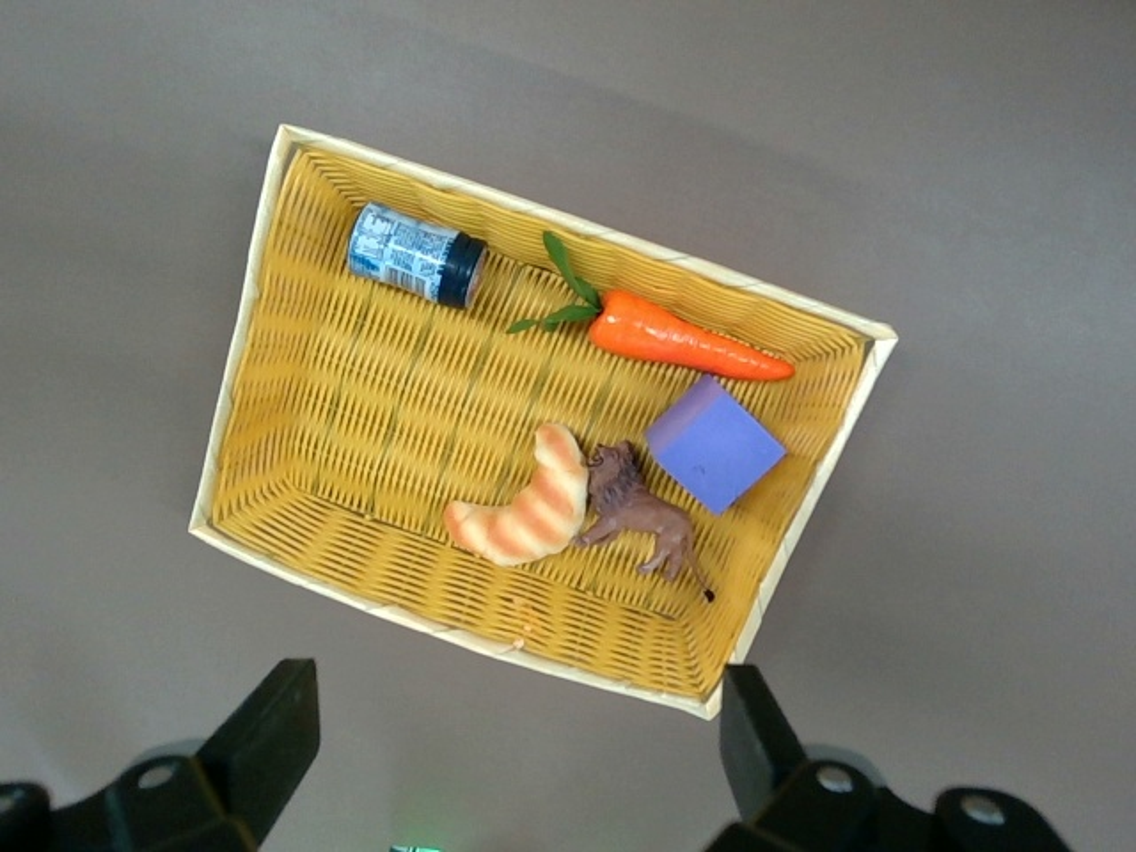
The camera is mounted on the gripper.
From one end to the other, the jar at (412, 254) is roughly 8.2 cm.
The real width of the jar at (412, 254) is roughly 4.6 cm.
